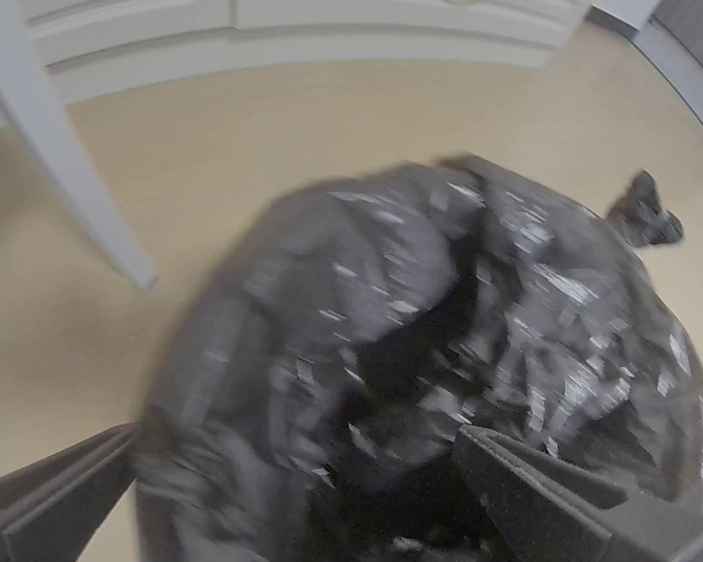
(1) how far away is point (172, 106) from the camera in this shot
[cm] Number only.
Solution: 40.9
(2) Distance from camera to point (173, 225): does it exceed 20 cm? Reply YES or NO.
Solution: YES.
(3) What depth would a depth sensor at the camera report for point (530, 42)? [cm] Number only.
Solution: 63.5
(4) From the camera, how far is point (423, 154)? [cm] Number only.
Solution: 47.9
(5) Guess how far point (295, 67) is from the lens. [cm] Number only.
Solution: 50.1
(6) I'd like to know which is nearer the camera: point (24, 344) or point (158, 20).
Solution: point (24, 344)
